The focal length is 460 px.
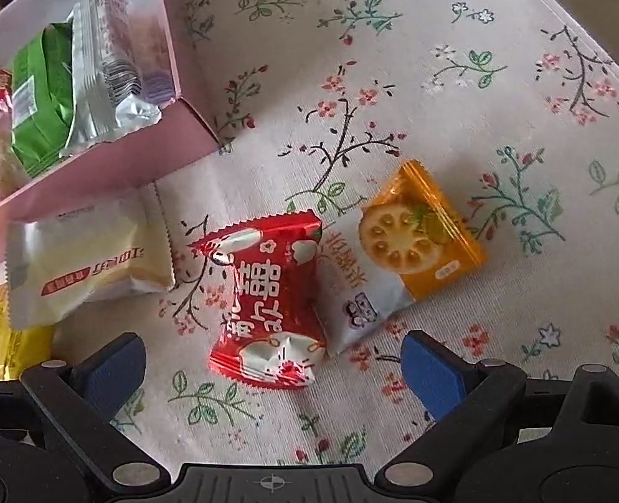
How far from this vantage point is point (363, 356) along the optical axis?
17.7 cm

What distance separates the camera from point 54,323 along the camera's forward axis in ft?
0.626

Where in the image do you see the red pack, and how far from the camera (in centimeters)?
(266,301), 16.0 centimeters

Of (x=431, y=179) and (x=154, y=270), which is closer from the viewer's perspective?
(x=431, y=179)

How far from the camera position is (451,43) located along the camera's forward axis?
0.663 ft

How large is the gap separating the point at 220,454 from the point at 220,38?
21.9 cm

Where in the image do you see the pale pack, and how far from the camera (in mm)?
(86, 257), 204 mm

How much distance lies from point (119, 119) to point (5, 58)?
0.744 feet

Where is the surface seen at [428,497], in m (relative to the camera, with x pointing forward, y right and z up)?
(0.057, 0.017, -0.034)

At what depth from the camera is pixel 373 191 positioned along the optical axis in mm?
193

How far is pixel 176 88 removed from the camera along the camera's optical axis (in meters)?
0.185

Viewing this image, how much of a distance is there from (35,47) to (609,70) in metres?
0.312

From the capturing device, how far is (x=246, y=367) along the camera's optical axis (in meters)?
0.181

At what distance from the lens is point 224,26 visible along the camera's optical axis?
0.248 m

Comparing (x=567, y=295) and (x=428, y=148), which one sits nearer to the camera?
(x=567, y=295)

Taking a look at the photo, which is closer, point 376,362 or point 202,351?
point 376,362

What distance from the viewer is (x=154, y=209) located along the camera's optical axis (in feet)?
0.727

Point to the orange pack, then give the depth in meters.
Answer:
[416,232], 0.168 meters

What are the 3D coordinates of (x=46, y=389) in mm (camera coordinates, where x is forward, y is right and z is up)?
(75, -49, -27)

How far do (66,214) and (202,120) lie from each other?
0.084m
